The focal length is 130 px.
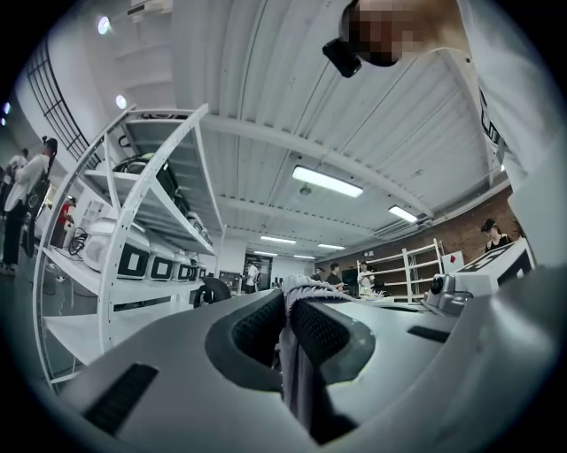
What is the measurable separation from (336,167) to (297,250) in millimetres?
3662

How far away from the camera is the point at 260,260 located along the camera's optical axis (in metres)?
5.067

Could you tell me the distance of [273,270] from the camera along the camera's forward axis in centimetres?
502.4

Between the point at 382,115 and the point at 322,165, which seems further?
the point at 322,165

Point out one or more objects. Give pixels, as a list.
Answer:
- grey cloth [289, 339]

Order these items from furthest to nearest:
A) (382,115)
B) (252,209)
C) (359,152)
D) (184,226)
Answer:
(252,209)
(359,152)
(382,115)
(184,226)

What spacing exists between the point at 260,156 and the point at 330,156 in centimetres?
105.1

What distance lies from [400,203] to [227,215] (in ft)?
15.501

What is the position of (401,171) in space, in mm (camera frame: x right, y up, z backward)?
(2037, 947, -1808)

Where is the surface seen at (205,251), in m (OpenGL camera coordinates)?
(-1.061, -0.358, -1.613)

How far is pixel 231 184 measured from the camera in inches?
102.86

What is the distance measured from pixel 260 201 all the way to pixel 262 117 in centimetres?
196.6

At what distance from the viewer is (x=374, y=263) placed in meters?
4.253

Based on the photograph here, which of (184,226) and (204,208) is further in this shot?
(204,208)

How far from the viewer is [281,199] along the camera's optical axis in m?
3.025

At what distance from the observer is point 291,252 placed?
506.8 centimetres

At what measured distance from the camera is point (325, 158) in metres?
1.670

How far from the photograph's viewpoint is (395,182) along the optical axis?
81.89 inches
